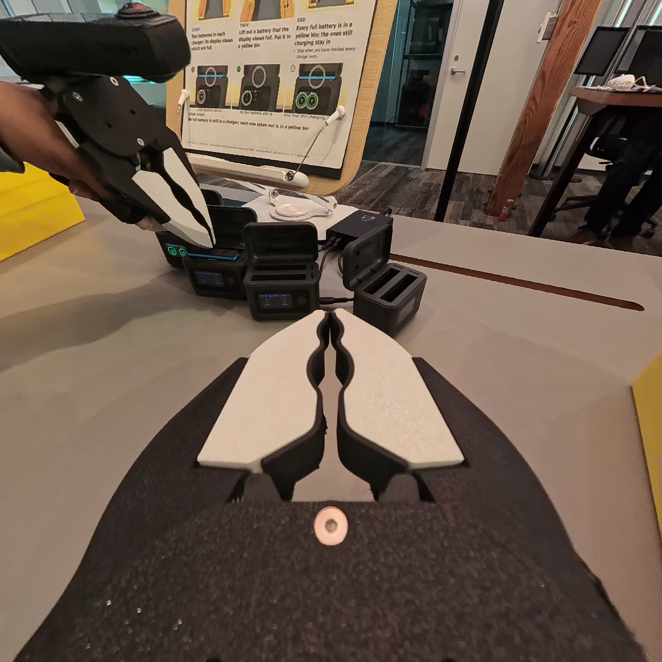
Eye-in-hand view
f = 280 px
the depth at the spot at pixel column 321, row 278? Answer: Roughly 14.6 inches
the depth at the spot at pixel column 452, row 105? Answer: Roughly 119.8 inches
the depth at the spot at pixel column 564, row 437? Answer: Roughly 8.3 inches
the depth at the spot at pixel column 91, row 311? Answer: Roughly 12.5 inches
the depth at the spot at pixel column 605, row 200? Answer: Roughly 70.0 inches
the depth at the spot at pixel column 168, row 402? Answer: Roughly 9.1 inches
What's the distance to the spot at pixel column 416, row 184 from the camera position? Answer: Roughly 118.7 inches
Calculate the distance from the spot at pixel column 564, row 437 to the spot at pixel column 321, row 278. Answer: Roughly 11.5 inches
